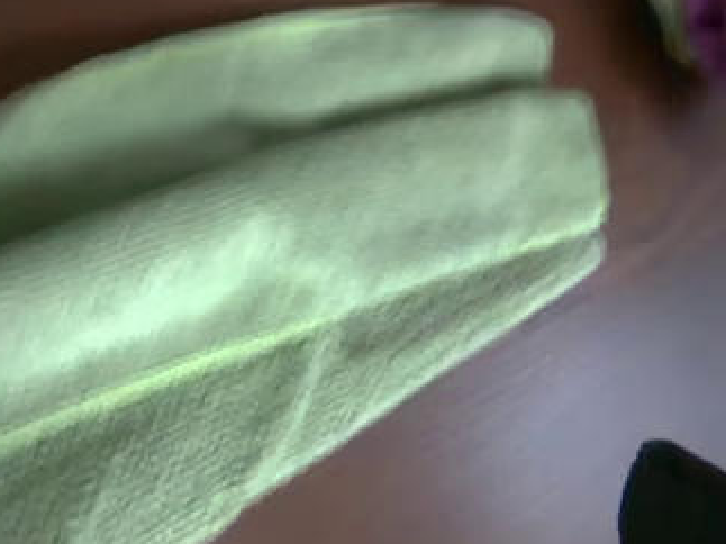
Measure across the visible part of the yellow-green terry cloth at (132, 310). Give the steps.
Physical size: about 12.3 cm
Endpoints: (9, 100), (247, 505)
Size in the image = sqrt((247 - 9)^2 + (505 - 100)^2) = 470 px
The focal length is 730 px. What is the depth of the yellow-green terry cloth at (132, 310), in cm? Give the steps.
Distance from the camera = focal length * physical size / size in the image = 730 * 12.3 / 470 = 19.1 cm
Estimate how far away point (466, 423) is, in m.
0.293
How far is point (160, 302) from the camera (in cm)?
18.5
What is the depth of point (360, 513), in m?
0.260
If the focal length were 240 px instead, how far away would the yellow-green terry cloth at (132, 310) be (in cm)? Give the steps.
Distance from the camera = focal length * physical size / size in the image = 240 * 12.3 / 470 = 6.3 cm
